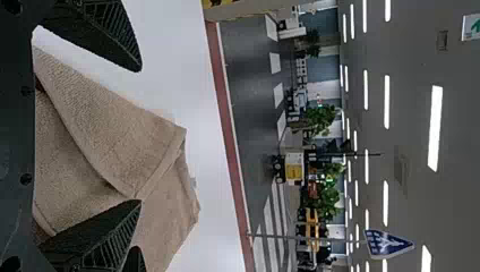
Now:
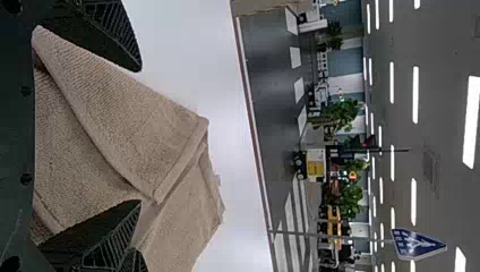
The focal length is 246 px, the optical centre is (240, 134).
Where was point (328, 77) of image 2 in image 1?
[307, 83]
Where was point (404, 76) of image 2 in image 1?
[377, 84]
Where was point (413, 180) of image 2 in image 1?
[385, 183]
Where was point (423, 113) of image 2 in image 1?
[394, 120]
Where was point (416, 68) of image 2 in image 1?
[387, 77]
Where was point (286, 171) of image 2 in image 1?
[266, 175]
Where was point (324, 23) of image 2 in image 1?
[303, 30]
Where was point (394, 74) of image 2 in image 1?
[368, 81]
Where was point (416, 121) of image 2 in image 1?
[387, 127]
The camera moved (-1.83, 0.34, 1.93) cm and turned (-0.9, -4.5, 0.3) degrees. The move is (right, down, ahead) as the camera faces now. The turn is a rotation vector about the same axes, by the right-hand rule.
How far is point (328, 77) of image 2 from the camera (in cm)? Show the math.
In image 1: (307, 83)
Lens distortion: small
With the camera's turn undone = (307, 83) rotated by (0.9, 4.5, -0.3) degrees = (328, 77)
Shift in x = 328 − 328 = 0 px, too small to triangulate
Depth by eye ≈ 1348.5 cm
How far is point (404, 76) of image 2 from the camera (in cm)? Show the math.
In image 1: (377, 84)
Lens distortion: small
With the camera's turn undone = (377, 84) rotated by (0.9, 4.5, -0.3) degrees = (404, 77)
Shift in y = 77 − 76 = 1 px, too small to triangulate
Depth by eye ≈ 624.9 cm
